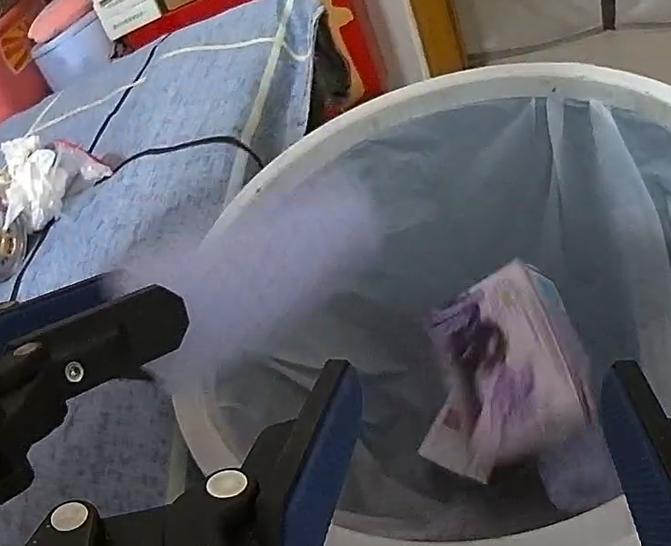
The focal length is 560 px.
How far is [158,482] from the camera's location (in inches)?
7.31

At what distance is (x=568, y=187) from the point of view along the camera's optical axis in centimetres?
26.7

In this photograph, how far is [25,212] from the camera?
0.33 metres

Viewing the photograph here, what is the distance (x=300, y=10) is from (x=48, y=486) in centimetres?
43.9

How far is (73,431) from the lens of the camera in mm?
203

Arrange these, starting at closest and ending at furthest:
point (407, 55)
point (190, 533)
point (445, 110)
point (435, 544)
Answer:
point (190, 533) → point (435, 544) → point (445, 110) → point (407, 55)

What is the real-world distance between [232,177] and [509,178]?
0.15 metres

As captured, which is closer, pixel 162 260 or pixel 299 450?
pixel 299 450

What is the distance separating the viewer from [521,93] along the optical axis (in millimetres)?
259

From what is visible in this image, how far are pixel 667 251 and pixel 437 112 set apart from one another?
13.7 centimetres

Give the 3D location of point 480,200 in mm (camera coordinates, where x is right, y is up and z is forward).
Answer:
(78, 39, 293)

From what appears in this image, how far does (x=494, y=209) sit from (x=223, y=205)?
0.14 metres

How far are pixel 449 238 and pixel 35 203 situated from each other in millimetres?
265

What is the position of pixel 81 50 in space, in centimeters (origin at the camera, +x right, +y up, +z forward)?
(-48.2, 37.8, 88.5)

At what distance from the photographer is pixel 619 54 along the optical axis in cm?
113.5

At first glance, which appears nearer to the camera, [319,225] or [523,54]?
[319,225]

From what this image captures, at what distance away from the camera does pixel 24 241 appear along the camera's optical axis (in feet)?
1.09

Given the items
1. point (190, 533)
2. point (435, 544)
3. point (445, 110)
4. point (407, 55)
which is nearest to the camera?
point (190, 533)

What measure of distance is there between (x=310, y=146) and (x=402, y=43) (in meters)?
0.85

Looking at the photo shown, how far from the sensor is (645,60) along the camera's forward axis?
3.568 feet

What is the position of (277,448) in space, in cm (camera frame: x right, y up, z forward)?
(-1.1, -3.0, 9.5)

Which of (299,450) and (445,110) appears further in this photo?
(445,110)

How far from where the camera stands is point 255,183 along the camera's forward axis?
0.892 feet
